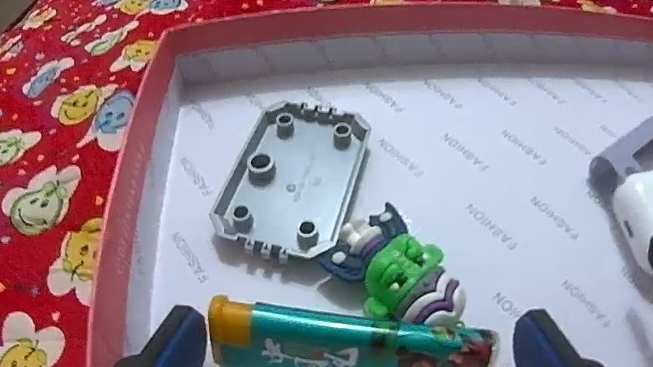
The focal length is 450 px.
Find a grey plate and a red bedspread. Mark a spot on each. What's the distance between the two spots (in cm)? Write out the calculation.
Grey plate: pixel (284, 198), depth ≈ 15.8 cm
Red bedspread: pixel (17, 163), depth ≈ 17.6 cm
Gap across the image ≈ 14.5 cm
Depth gap = 17.6 − 15.8 = 1.8 cm
Straight-line distance = √(gap across the image² + depth gap²) = √(14.5² + 1.8²) = 14.6 cm
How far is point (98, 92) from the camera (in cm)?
21.4
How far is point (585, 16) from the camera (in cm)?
19.7
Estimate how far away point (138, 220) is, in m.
0.140
